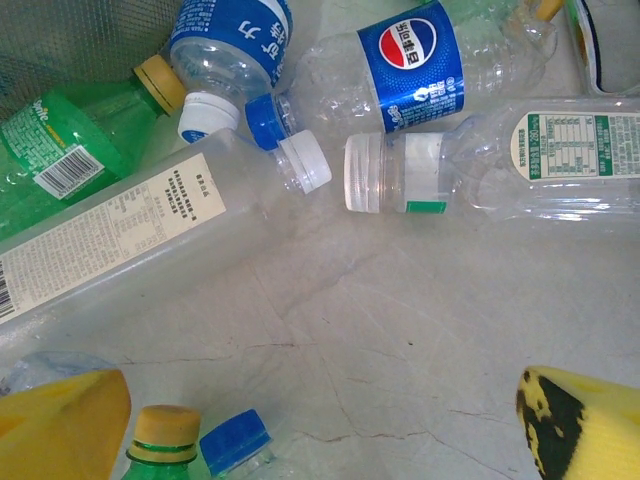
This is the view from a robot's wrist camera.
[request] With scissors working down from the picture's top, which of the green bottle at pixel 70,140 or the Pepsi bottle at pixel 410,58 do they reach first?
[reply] the Pepsi bottle
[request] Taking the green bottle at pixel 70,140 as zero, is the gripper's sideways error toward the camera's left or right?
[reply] right
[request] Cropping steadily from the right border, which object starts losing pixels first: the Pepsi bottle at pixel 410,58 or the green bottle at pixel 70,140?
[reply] the Pepsi bottle
